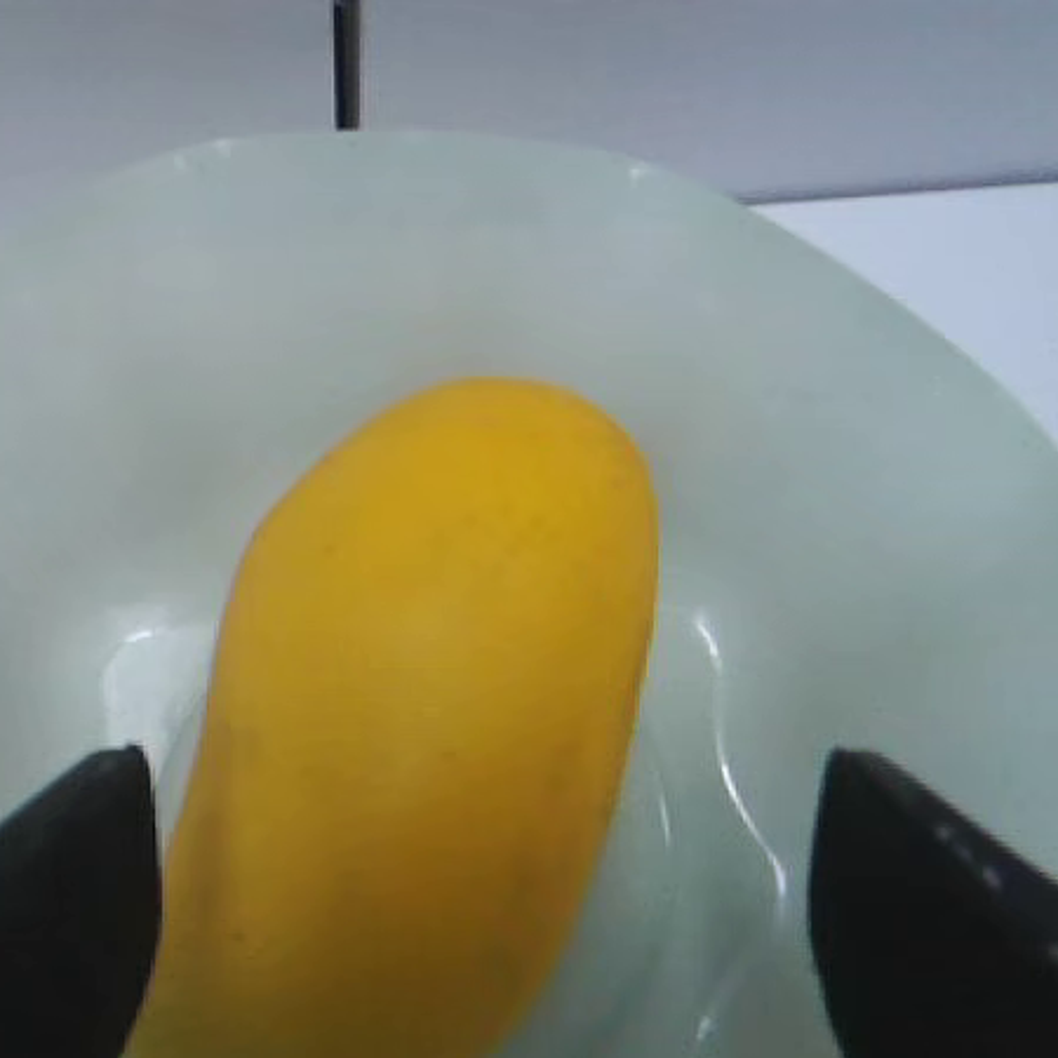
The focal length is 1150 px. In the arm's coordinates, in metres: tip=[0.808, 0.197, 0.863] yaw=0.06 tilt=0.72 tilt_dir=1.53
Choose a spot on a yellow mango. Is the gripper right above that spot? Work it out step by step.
Yellow mango: at (436, 708)
Spot straight below the gripper: (457, 881)
Offset right in the image ~ -0.004 m
Offset up in the image ~ 0.022 m
Image right, in the arm's axes = (cos(yaw), sin(yaw)) = (cos(0.06), sin(0.06)) = (0.998, 0.060)
Image up, in the arm's axes = (-sin(yaw), cos(yaw)) = (-0.060, 0.998)
Move = offset right * image right + offset up * image up = -0.004 * (0.998, 0.060) + 0.022 * (-0.060, 0.998) = (-0.005, 0.022) m
New position = tip + move = (0.808, 0.197) + (-0.005, 0.022) = (0.803, 0.219) m
Distance to move = sqrt((-0.005)**2 + 0.022**2) = 0.023 m
Lined up (within 0.02 m)? 0.023 >= 0.02, so no
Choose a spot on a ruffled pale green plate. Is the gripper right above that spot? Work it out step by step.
Ruffled pale green plate: at (880, 471)
Spot straight below the gripper: (457, 881)
Offset right in the image ~ 0.065 m
Offset up in the image ~ 0.061 m
Image right, in the arm's axes = (cos(yaw), sin(yaw)) = (cos(0.06), sin(0.06)) = (0.998, 0.060)
Image up, in the arm's axes = (-sin(yaw), cos(yaw)) = (-0.060, 0.998)
Move = offset right * image right + offset up * image up = 0.065 * (0.998, 0.060) + 0.061 * (-0.060, 0.998) = (0.061, 0.065) m
New position = tip + move = (0.808, 0.197) + (0.061, 0.065) = (0.869, 0.262) m
Distance to move = sqrt(0.061**2 + 0.065**2) = 0.089 m
Lined up (within 0.02 m)? 0.089 >= 0.02, so no
